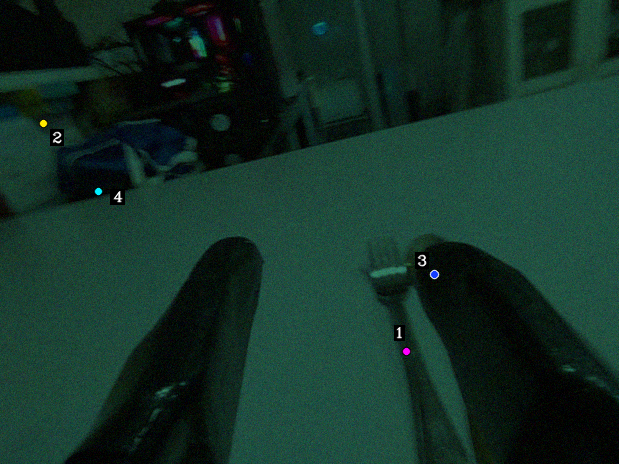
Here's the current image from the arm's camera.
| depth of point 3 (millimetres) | 93 |
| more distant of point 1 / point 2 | point 2 |
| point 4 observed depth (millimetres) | 918 |
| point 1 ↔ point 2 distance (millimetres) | 1139 |
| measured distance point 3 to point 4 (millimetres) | 983 |
